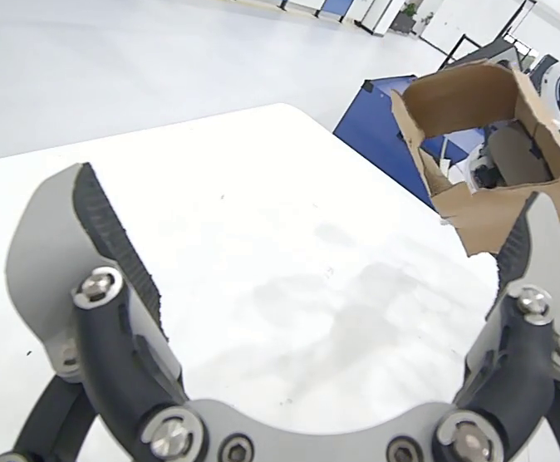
Prompt: Depth-wise, how much farther is the surface at (157, 36) than the surface at (51, 282)?
Response: 2.536m more distance.

Prompt: Can you tell how far the surface at (133, 6) is from the camera?
Response: Around 2.811m.

Prompt: Roughly how far is the surface at (70, 289) from the surface at (2, 172) in the actual scene?
Response: They're about 0.376m apart.

Prompt: distance from the surface at (51, 282) to the surface at (174, 258)?
Response: Around 0.332m.

